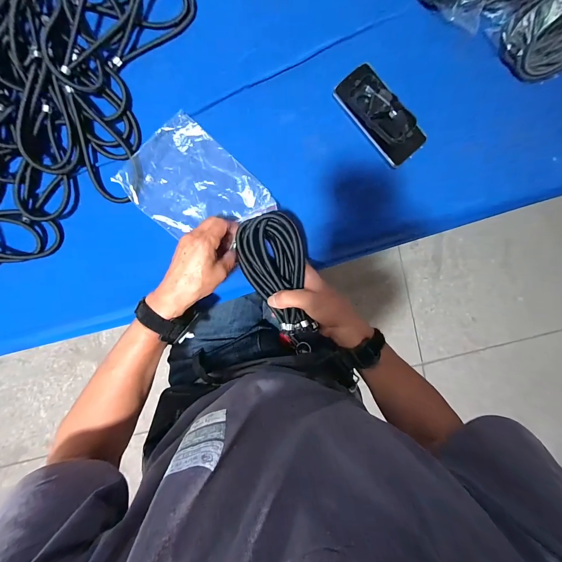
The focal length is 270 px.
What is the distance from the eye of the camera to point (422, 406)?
38.3cm

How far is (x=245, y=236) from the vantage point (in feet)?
1.220

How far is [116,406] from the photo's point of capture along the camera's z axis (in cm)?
33.1

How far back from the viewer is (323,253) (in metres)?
0.480

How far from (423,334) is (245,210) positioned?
1.116m

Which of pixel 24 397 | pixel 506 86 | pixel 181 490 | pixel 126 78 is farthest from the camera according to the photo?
pixel 24 397

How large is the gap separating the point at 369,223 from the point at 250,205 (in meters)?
0.212

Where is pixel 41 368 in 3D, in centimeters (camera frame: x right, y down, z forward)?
(-95.8, 35.1, 107.7)

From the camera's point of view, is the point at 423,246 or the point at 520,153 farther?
the point at 423,246

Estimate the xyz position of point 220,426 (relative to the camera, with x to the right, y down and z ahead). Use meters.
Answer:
(-0.063, 0.151, 0.281)

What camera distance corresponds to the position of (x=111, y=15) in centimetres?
40.3

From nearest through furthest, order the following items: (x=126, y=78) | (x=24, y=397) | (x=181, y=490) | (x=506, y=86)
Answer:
(x=181, y=490) < (x=126, y=78) < (x=506, y=86) < (x=24, y=397)

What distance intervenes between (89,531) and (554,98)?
83.5 centimetres

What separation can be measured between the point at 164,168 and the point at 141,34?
0.204 meters

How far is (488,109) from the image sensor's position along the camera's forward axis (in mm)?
489

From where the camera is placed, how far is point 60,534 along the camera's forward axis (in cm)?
20.1

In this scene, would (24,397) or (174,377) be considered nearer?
(174,377)

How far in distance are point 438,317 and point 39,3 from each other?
4.773ft

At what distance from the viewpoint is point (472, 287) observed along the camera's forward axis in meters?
1.211

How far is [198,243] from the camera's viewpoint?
34.6cm

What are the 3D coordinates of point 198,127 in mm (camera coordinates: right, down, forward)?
(-129, -239, 419)

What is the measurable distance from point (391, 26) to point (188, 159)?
397 mm

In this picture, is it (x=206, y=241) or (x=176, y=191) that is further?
(x=176, y=191)
